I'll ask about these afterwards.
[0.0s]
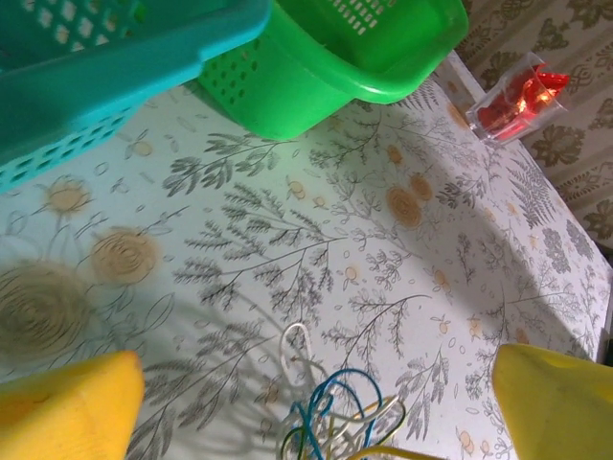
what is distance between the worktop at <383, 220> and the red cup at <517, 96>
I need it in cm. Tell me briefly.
approx 26.0 cm
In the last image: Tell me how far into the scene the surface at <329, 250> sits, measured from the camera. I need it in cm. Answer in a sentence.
I'd estimate 25.0 cm.
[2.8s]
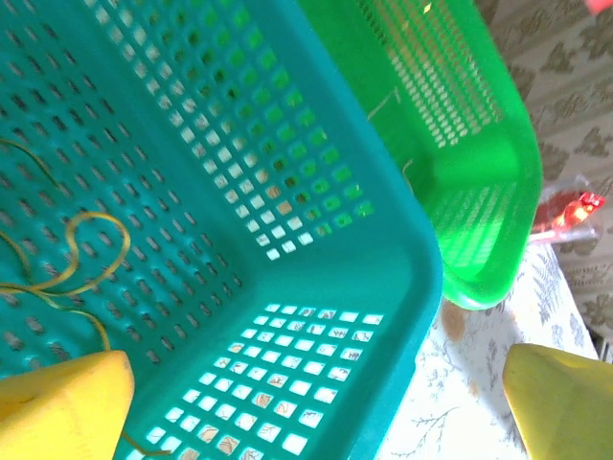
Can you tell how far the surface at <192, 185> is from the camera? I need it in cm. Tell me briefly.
22.0 cm, roughly.
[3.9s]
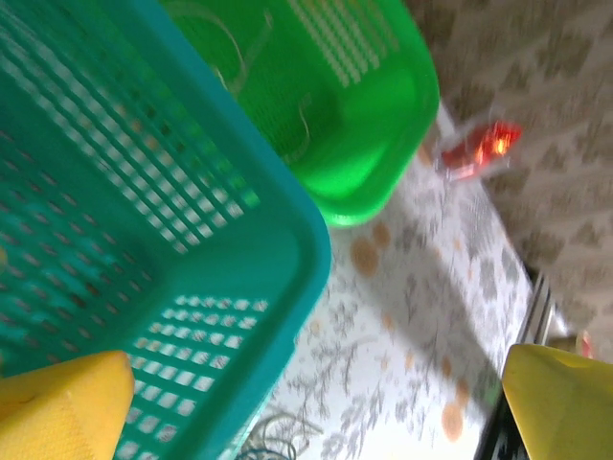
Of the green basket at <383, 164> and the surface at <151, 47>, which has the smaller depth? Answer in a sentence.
The surface at <151, 47> is nearer.
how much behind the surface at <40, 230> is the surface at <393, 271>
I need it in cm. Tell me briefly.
Around 19.6 cm, I think.
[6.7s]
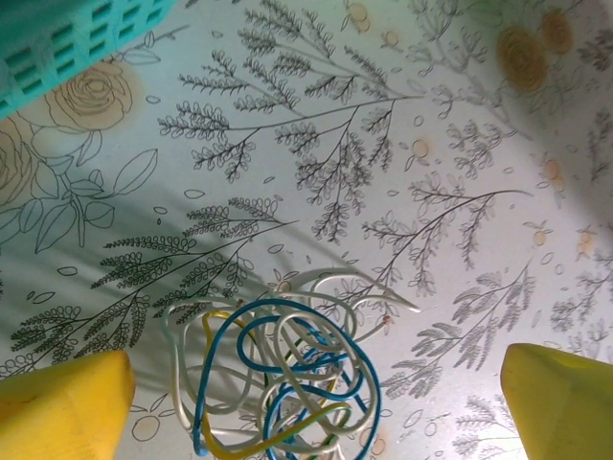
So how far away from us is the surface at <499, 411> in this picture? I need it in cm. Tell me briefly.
18.3 cm or so.
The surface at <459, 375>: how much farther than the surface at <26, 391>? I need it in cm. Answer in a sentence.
I'd say 10.3 cm.
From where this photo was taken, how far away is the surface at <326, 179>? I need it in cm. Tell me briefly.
Roughly 15.8 cm.
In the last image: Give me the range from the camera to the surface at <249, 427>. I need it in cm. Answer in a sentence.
Its depth is about 13.7 cm.
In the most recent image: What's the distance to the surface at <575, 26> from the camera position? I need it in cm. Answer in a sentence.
The camera is 23.5 cm from the surface at <575, 26>.
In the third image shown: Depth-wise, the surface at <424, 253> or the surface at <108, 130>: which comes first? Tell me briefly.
The surface at <108, 130>, it seems.
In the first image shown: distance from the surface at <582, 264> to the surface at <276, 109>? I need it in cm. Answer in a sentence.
It comes to 47.3 cm.
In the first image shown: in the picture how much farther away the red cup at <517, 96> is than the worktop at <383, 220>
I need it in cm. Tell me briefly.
Close to 12.5 cm.
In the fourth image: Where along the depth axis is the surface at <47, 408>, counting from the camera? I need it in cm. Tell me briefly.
Approximately 6.6 cm.
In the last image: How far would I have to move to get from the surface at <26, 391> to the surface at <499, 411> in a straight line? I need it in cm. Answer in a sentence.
It comes to 19.5 cm.
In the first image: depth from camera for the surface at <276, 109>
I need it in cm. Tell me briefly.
About 22.1 cm from the camera.
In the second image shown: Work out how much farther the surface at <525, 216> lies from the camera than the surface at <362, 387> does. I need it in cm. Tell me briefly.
Something like 16.1 cm.
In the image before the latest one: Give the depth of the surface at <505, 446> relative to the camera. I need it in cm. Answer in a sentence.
It's roughly 42.6 cm from the lens.
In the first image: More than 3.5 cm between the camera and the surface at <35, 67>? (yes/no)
Yes.
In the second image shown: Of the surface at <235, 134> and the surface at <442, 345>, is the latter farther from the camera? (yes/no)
Yes.
